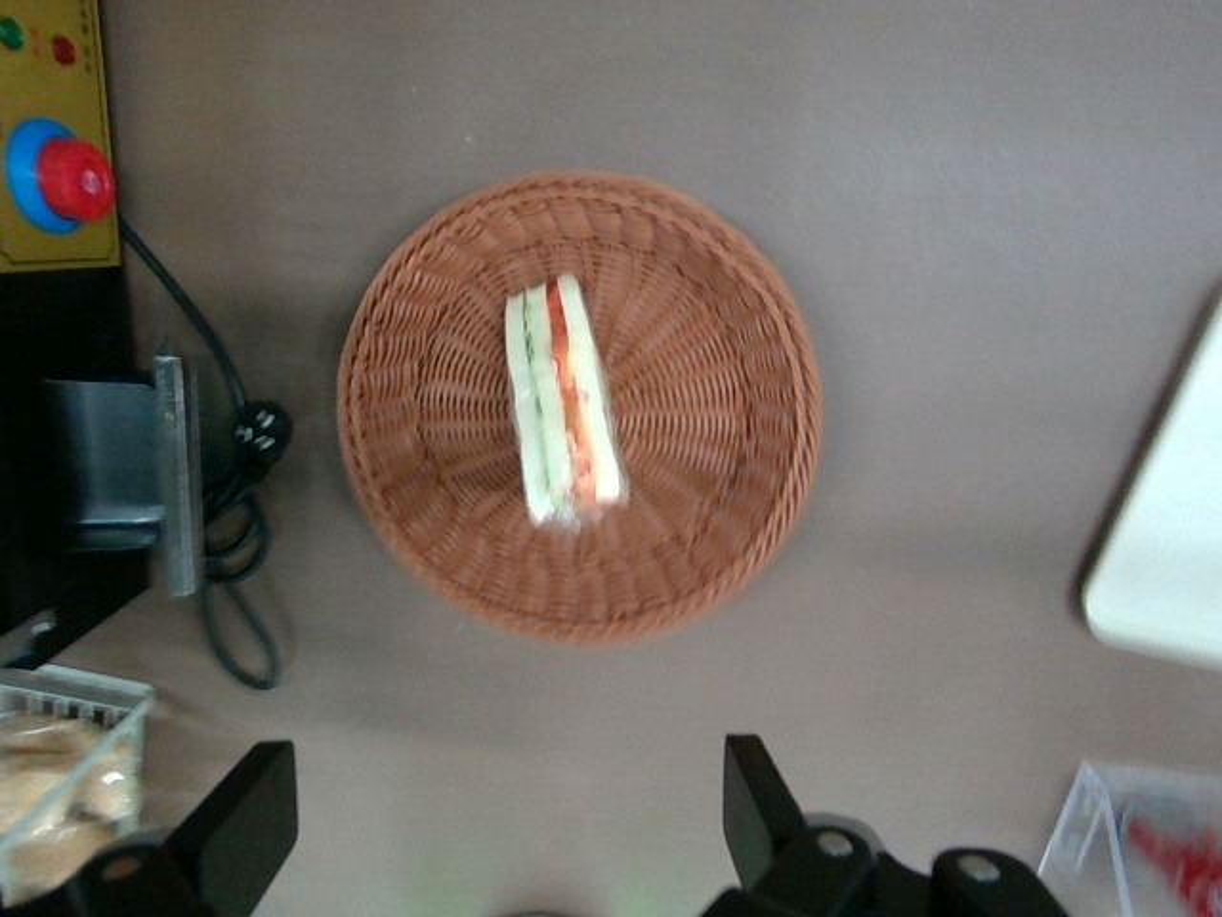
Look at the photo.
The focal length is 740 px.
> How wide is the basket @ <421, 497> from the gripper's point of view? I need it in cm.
about 29 centimetres
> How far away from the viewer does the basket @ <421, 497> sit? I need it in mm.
about 483 millimetres
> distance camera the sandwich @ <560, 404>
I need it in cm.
about 41 centimetres
